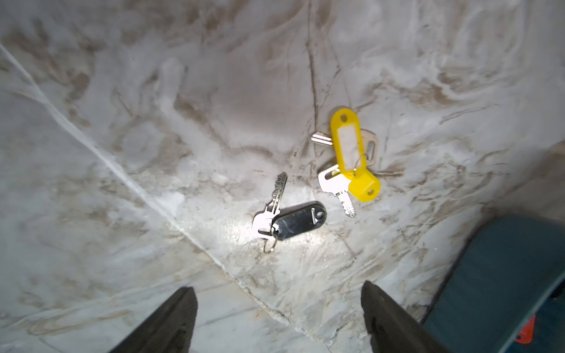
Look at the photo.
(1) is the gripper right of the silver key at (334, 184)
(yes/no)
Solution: No.
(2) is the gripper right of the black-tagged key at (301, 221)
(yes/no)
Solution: No.
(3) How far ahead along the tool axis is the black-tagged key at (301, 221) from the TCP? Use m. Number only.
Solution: 0.072
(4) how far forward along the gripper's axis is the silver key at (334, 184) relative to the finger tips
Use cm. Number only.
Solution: 8.2
